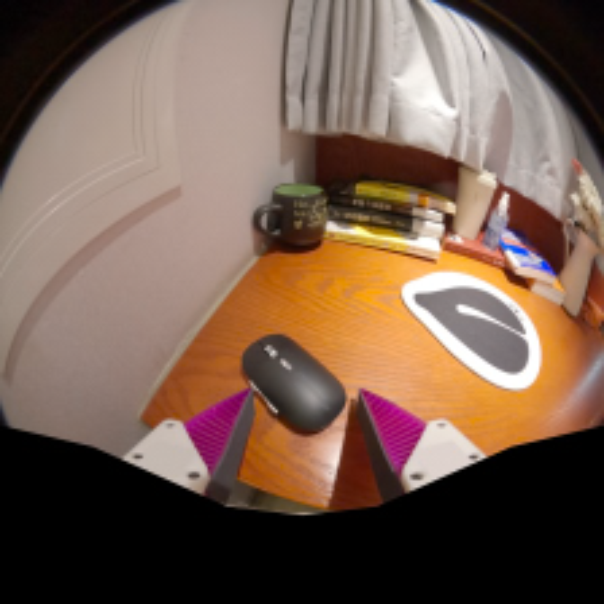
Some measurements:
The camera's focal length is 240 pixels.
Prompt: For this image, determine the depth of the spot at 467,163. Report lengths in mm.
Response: Approximately 280mm.

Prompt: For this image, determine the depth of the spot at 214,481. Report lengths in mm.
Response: Approximately 64mm.

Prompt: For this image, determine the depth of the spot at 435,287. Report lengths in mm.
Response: Approximately 316mm.

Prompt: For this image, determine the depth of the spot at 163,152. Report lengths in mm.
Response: Approximately 142mm.

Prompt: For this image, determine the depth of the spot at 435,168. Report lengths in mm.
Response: Approximately 433mm.

